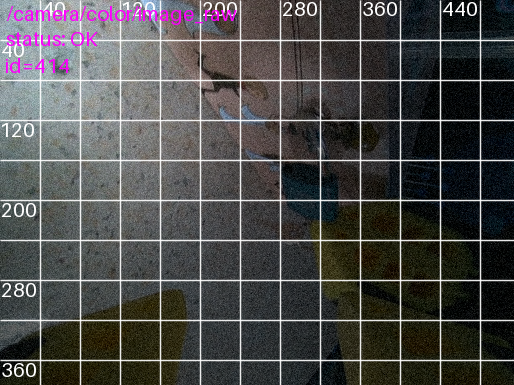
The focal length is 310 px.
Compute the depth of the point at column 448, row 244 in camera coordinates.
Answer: The distance between the lens and the point at column 448, row 244 is 13.0 cm.
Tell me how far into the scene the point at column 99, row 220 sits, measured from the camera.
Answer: The picture puts the point at column 99, row 220 at a depth of 11.6 cm.
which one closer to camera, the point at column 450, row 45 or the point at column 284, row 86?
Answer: Comparing how far the point at column 450, row 45 and the point at column 284, row 86 are from the camera, the nearer is the point at column 284, row 86.
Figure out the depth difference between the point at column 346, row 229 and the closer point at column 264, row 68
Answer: Along the optical axis, the point at column 346, row 229 lies beyond the point at column 264, row 68 by 3.2 cm.
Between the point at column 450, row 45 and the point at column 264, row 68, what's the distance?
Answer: The actual distance between the point at column 450, row 45 and the point at column 264, row 68 is close to 75.0 cm.
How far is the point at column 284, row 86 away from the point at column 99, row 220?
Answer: The direct distance between the point at column 284, row 86 and the point at column 99, row 220 works out to 8.4 cm.
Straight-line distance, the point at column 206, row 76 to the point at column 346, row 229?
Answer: The estimated distance from the point at column 346, row 229 to the point at column 206, row 76 is 8.9 cm.
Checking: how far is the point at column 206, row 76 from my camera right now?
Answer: Relative to the camera, the point at column 206, row 76 sits at a depth of 12.9 cm.
